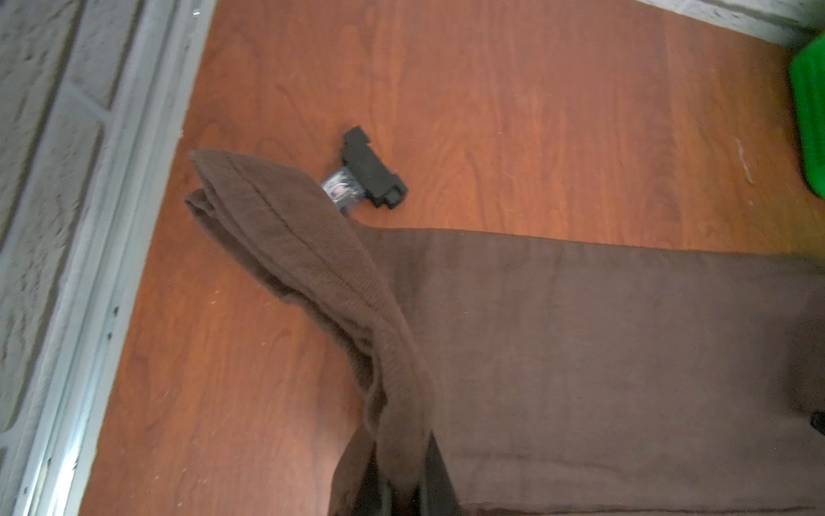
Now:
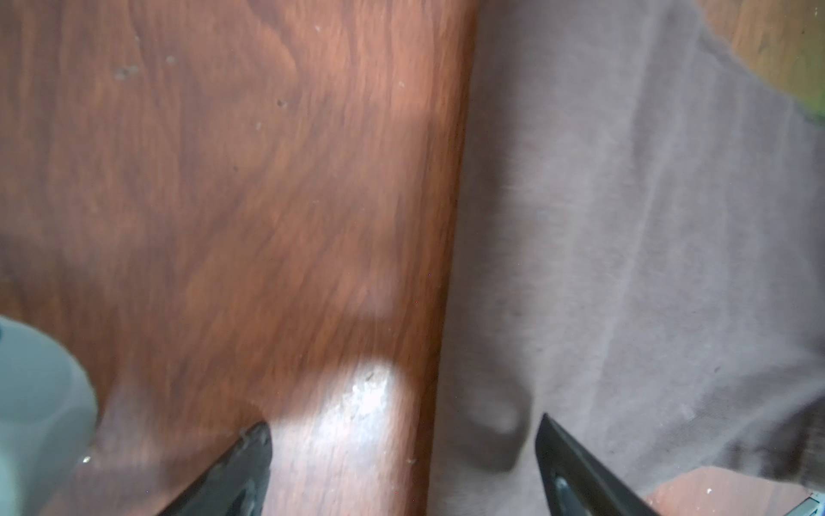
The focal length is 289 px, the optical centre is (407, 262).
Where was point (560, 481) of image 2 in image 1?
on the gripper
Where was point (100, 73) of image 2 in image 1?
[440, 301]
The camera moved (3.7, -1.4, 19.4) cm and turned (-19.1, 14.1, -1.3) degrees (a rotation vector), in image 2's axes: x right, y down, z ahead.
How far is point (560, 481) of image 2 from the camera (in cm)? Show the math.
Match in image 1: it moves with the camera, so can't triangulate
Estimated depth ≈ 7.9 cm
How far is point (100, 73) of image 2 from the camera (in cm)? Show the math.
Match in image 1: (440, 301)
Lens distortion: small, but non-square pixels can throw off triangulation
Estimated depth ≈ 6.8 cm
